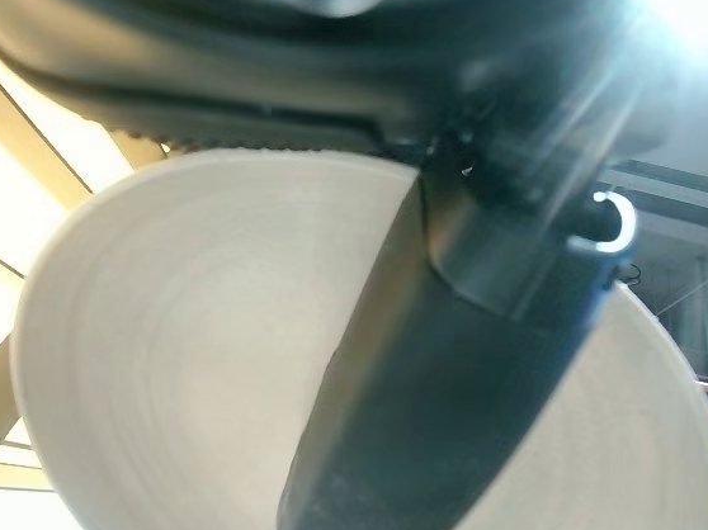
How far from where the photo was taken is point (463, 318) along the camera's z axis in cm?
4.9

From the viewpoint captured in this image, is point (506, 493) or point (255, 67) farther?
point (506, 493)

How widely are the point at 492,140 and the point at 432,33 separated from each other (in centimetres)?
1.4

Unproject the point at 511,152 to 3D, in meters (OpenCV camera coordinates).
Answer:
(0.019, -0.014, 0.048)

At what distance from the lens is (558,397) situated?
0.242ft

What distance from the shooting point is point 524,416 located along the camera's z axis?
0.181ft

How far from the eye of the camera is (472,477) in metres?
0.059

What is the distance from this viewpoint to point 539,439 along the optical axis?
3.17 inches

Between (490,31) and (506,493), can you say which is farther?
(506,493)

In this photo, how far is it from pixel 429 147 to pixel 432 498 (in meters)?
0.055

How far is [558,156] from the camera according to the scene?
4.7 cm

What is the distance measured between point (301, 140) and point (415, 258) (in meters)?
0.023

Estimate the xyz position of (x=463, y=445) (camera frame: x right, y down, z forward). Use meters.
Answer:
(0.016, 0.027, 0.057)

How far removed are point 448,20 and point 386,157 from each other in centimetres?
2.2

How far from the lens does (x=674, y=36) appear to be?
0.043 meters

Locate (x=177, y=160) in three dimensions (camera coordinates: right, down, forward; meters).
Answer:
(-0.031, -0.018, 0.070)

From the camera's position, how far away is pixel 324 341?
10.0cm

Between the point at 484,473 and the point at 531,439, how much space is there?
0.027m

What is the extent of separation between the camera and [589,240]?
48 mm

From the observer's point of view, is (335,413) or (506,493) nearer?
(335,413)

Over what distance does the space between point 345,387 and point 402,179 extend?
0.033 meters
